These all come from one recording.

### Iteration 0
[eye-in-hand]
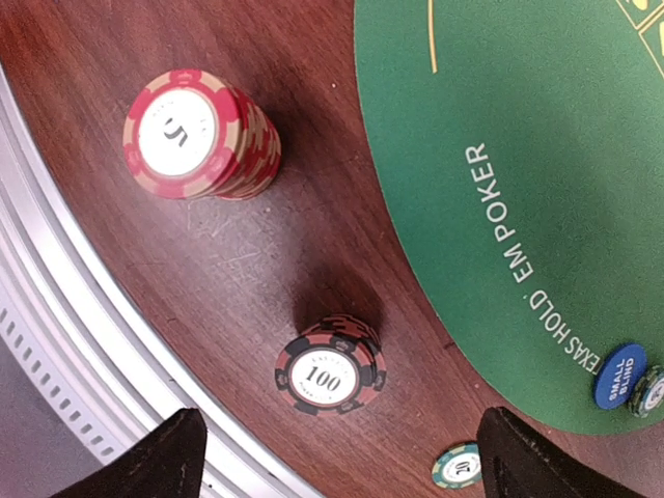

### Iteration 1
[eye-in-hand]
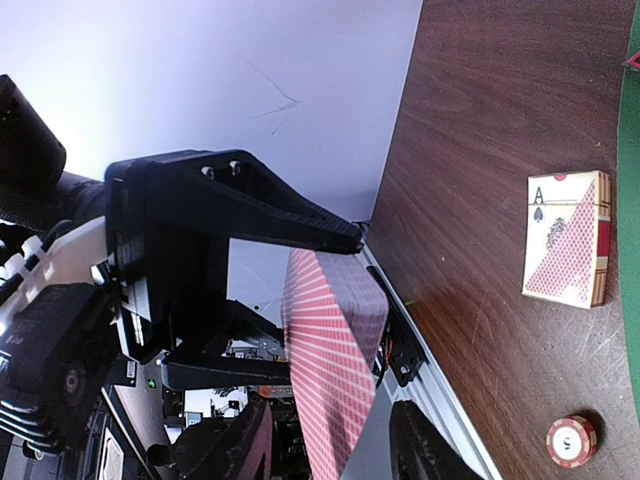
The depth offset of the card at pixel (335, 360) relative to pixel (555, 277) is -11.3 cm.
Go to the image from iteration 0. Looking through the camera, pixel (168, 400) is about 17.4 cm away.
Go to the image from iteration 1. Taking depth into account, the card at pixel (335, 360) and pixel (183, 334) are 10.5 cm apart.
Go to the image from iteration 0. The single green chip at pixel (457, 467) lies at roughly 17.9 cm from the camera.
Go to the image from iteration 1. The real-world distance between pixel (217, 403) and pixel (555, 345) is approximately 361.9 cm.
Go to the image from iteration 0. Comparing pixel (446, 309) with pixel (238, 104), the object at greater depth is pixel (446, 309).
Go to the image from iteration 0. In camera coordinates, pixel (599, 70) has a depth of 13.9 cm.
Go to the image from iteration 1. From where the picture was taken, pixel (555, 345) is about 21.2 cm away.
